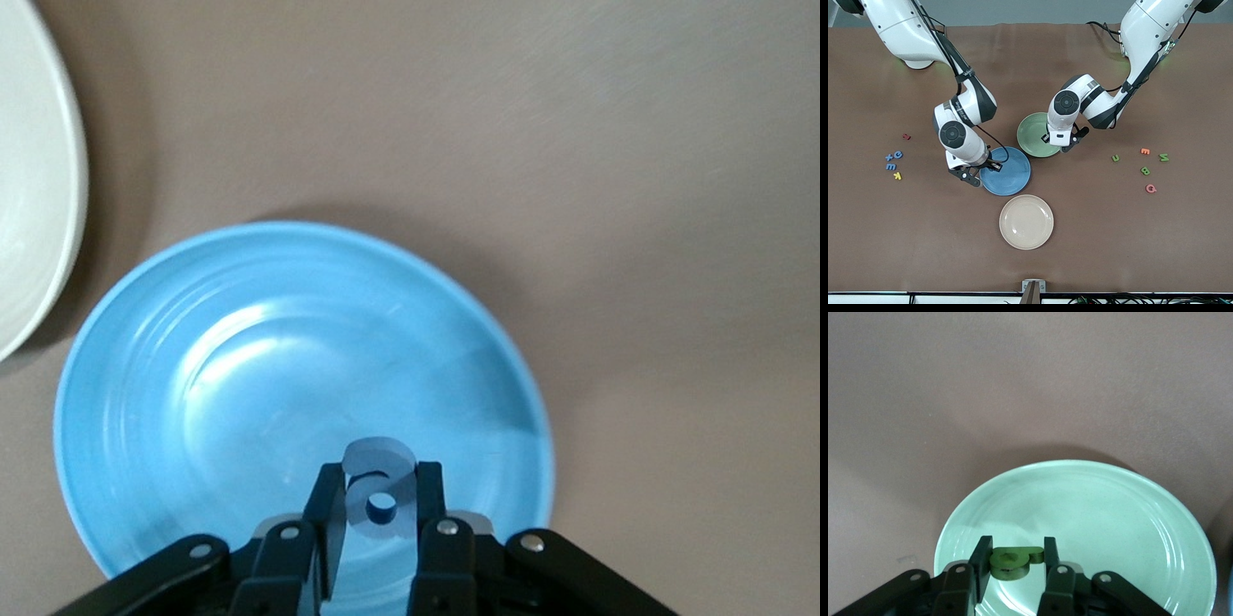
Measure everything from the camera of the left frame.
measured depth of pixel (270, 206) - 19.9 cm
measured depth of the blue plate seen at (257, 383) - 21.3 cm
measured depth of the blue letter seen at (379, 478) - 15.0 cm
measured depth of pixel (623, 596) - 9.2 cm
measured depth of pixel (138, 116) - 19.4 cm
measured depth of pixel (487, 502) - 21.1 cm
